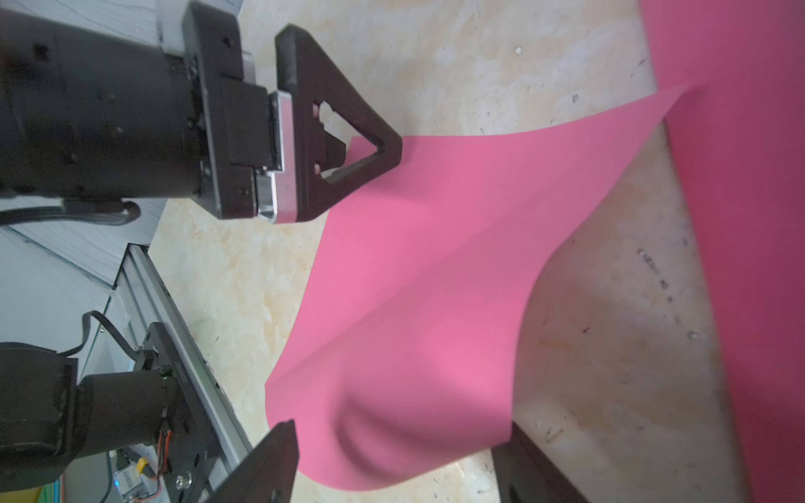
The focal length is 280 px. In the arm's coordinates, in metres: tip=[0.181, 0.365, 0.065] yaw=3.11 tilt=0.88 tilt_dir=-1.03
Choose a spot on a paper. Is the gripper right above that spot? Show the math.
Paper: at (417, 226)
Spot straight below the gripper: (457, 400)
Offset right in the picture ≈ -0.020 m
Offset up in the picture ≈ 0.087 m
Picture right, in the arm's axes = (cos(yaw), sin(yaw)) = (cos(3.11), sin(3.11)) = (-1.000, 0.032)
Picture up, in the arm's axes = (-sin(yaw), cos(yaw)) = (-0.032, -1.000)
Move = offset right × picture right + offset up × picture up = -0.020 × (-1.000, 0.032) + 0.087 × (-0.032, -1.000) = (0.017, -0.088) m
Target = tip + move = (0.181, 0.365) + (0.017, -0.088) = (0.198, 0.277) m
Distance to move = √(0.017² + (-0.088)²) = 0.090 m
Lined up (within 0.02 m)? 0.090 ≥ 0.02, so no
